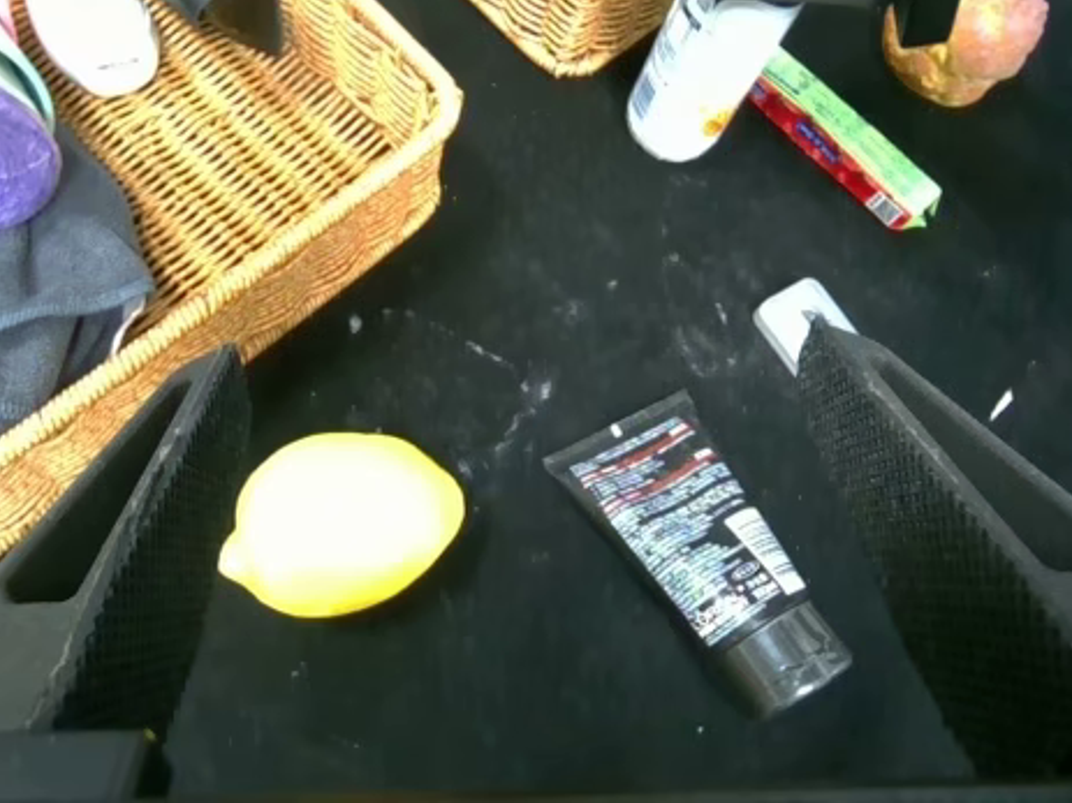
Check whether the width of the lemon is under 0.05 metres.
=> no
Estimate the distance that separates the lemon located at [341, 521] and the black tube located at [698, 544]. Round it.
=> 0.14 metres
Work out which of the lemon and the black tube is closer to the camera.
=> the lemon
